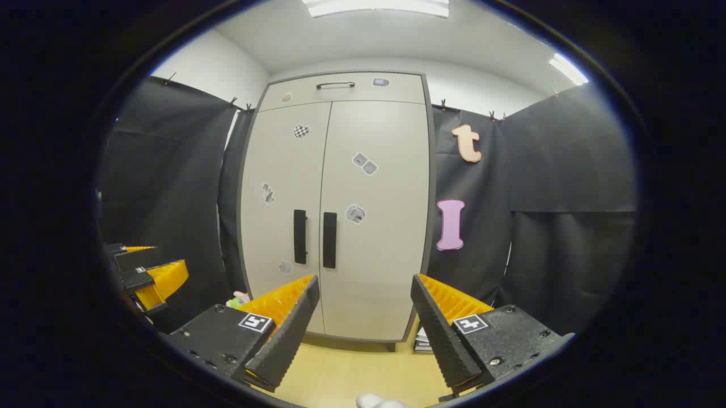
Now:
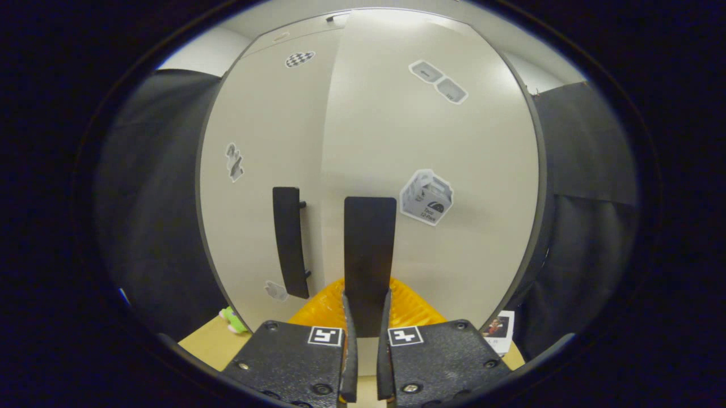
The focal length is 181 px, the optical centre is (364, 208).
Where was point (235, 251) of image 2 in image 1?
[263, 244]
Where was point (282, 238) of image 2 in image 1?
[297, 233]
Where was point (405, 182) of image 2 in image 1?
[346, 208]
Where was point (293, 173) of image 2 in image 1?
[305, 202]
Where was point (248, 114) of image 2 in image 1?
[276, 170]
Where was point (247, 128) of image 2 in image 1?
[276, 178]
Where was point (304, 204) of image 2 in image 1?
[307, 218]
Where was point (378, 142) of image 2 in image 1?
[338, 193]
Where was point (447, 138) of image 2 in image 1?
[369, 190]
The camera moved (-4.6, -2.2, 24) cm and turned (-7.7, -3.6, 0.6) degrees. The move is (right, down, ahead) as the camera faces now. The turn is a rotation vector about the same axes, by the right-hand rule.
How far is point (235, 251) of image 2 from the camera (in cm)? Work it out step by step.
In image 1: (263, 244)
Lens distortion: too large to triangulate
Estimated depth ≈ 22.2 cm
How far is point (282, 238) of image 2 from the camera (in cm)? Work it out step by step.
In image 1: (297, 233)
Lens distortion: too large to triangulate
Estimated depth ≈ 16.4 cm
